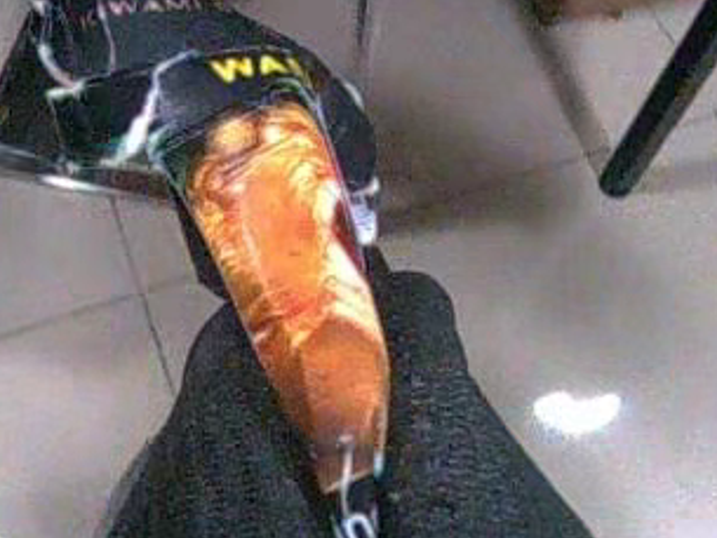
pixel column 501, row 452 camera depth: 7.0 centimeters
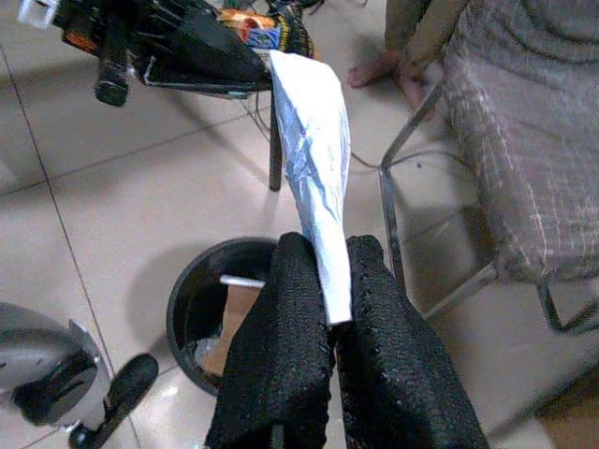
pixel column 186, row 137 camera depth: 102.6 centimeters
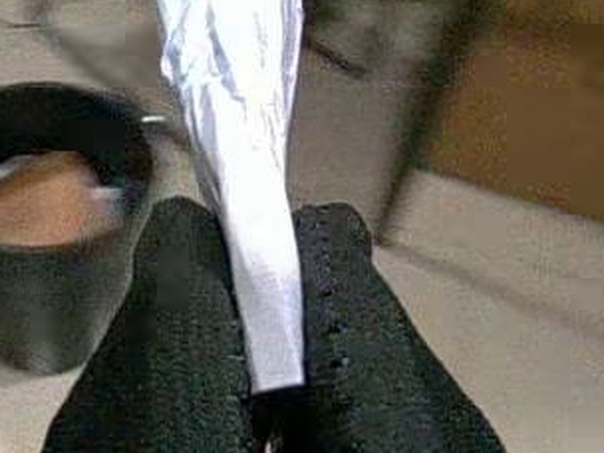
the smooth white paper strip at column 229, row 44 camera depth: 9.2 centimeters
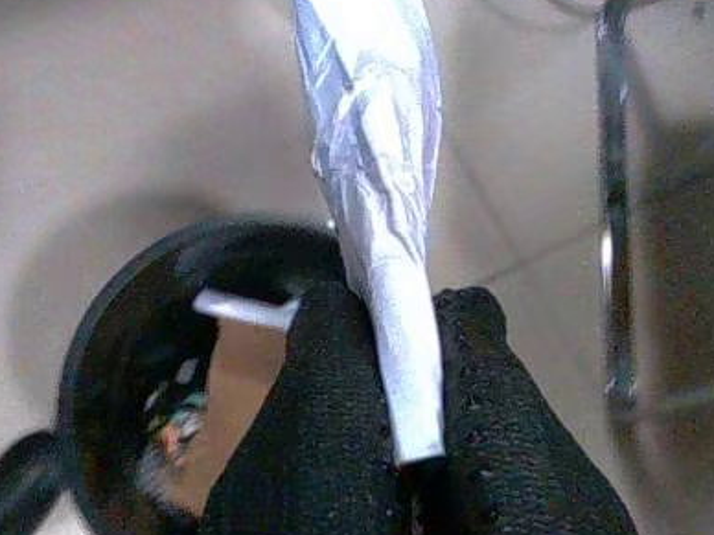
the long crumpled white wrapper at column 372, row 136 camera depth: 9.1 centimeters
